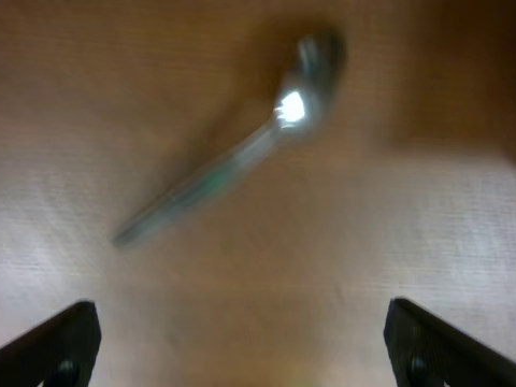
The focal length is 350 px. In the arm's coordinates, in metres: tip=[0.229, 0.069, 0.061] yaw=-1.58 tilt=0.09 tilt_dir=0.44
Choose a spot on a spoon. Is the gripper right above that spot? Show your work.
Spoon: pixel (310, 81)
Spot straight below the gripper: (249, 208)
Offset right in the image ≈ 0.023 m
Offset up in the image ≈ 0.057 m
Image right, in the arm's axes = (cos(yaw), sin(yaw)) = (cos(-1.58), sin(-1.58)) = (-0.009, -1.000)
Image up, in the arm's axes = (-sin(yaw), cos(yaw)) = (1.000, -0.009)
Move = offset right × image right + offset up × image up = 0.023 × (-0.009, -1.000) + 0.057 × (1.000, -0.009) = (0.057, -0.024) m
Goal = tip + move = (0.229, 0.069) + (0.057, -0.024) = (0.286, 0.045) m
Length of the move = √(0.057² + (-0.024)²) = 0.062 m
Lined up (within 0.02 m)? 0.062 ≥ 0.02, so no
